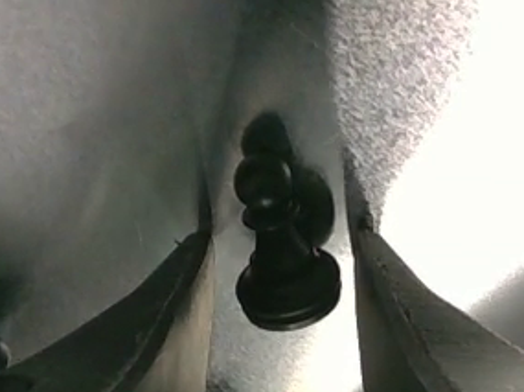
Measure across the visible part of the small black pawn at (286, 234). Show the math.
Real size ≈ 3.4 cm
Opposite edges: (284, 161), (290, 331)
Size in the image = √((290 - 284)² + (331 - 161)²) = 170 px
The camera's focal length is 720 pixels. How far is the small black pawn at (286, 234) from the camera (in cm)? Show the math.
Distance = focal length · real size / size in the image = 720 · 3.4 / 170 = 14.4 cm
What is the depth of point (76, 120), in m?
0.137
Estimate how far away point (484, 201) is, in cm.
14.3
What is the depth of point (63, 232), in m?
0.155
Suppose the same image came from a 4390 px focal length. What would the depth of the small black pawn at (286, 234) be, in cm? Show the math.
Distance = focal length · real size / size in the image = 4390 · 3.4 / 170 = 87.8 cm
